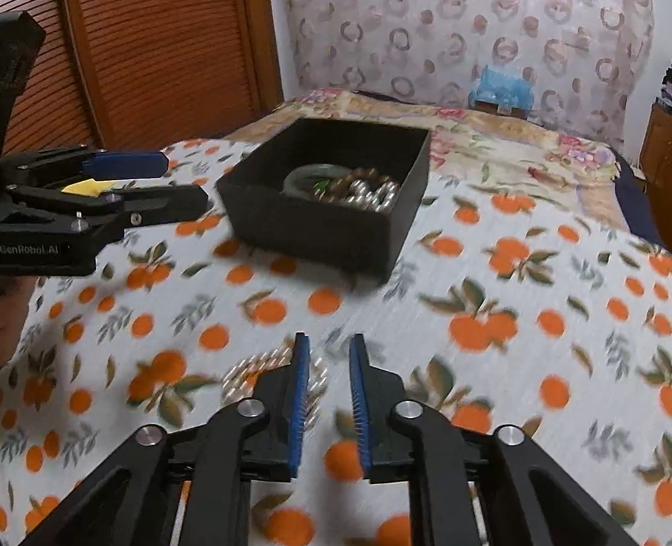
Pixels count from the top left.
1. distance from the wooden door at (143,8) to the spot at (584,213) (centimeters)? Just the number.
140.5
2. Distance from the spot at (418,136) to the spot at (89,62) (centimeters)? Just the number.
92.0
3. Checking: how far is the wooden door at (143,8) from my camera right now (centimeters)? Just the number.
63.0
4. So how far away from us is the spot at (584,213) in this picture (centimeters)? Just the number.
69.9
